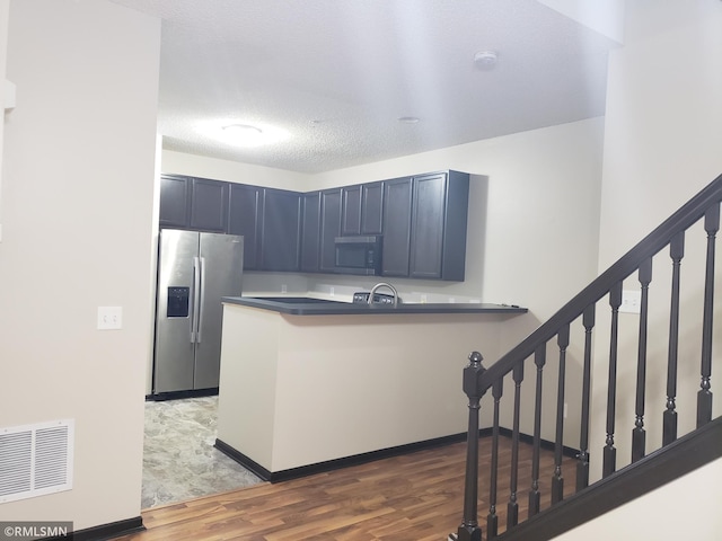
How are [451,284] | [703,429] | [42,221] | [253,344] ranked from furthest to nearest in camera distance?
1. [451,284]
2. [253,344]
3. [42,221]
4. [703,429]

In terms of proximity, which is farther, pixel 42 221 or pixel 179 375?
pixel 179 375

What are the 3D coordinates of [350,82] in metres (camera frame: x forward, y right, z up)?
(3.50, -0.07, 1.24)

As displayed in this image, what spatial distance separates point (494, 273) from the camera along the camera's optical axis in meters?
4.70

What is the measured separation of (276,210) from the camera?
21.3 feet

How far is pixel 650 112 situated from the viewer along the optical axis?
8.54 ft

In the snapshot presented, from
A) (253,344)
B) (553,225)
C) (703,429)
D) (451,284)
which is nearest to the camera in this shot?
(703,429)

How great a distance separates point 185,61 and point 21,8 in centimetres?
103

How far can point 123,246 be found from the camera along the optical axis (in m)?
2.62

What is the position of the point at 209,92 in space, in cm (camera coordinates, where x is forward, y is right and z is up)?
(380, -108, 127)

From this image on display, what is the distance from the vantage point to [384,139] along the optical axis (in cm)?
498

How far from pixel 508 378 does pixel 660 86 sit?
2623mm

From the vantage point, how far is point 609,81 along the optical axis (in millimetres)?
2791

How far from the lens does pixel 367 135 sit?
16.0 feet

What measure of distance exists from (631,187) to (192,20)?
2.36 meters

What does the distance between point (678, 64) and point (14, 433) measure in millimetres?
3460

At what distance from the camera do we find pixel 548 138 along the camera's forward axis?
170 inches

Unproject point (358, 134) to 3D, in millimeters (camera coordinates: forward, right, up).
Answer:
(4848, -26, 1240)

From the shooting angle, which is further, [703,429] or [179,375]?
[179,375]

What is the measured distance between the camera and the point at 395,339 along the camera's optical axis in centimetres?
383

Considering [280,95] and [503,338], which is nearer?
[280,95]

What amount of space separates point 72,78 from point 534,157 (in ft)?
11.2

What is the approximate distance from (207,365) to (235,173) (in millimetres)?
2339
